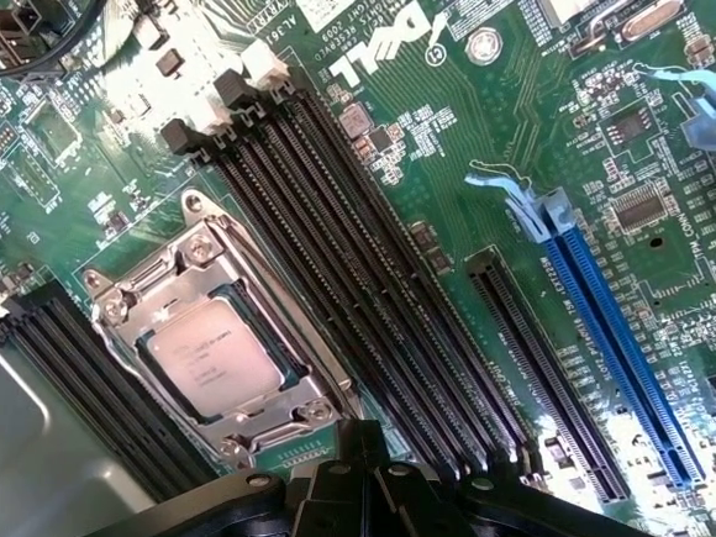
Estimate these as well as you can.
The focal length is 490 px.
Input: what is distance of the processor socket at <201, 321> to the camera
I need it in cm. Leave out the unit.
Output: 16.6
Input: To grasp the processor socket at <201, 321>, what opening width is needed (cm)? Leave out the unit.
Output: 8.2
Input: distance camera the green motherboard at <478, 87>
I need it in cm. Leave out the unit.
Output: 12.1
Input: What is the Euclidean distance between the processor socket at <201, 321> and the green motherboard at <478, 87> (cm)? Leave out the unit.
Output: 11.0
